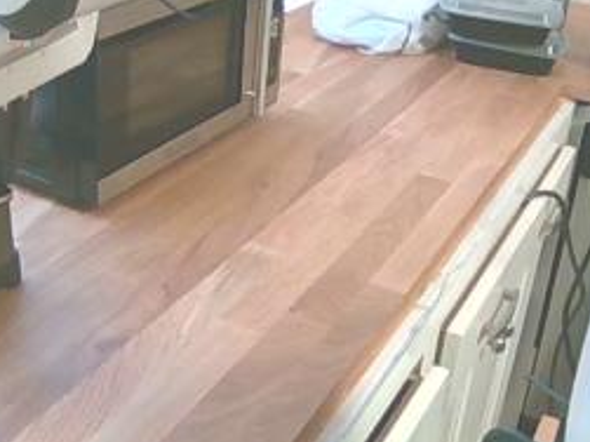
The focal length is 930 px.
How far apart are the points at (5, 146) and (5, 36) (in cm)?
12.4
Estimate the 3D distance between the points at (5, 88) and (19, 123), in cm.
6.3
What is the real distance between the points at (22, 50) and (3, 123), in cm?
7.2
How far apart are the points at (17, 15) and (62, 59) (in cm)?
24.0
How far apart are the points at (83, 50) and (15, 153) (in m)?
0.115
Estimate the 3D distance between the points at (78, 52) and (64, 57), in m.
0.022
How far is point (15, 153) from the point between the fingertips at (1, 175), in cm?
3.0
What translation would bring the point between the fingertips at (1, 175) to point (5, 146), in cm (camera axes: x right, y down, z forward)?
1.6, -2.5, -3.3
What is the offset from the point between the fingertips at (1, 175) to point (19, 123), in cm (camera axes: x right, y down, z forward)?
2.7, -4.7, -2.9
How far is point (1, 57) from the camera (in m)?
0.761
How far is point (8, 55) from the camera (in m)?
0.768
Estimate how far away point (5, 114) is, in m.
0.810
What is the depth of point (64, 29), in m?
0.830
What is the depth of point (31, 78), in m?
0.810
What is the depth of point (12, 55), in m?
0.774
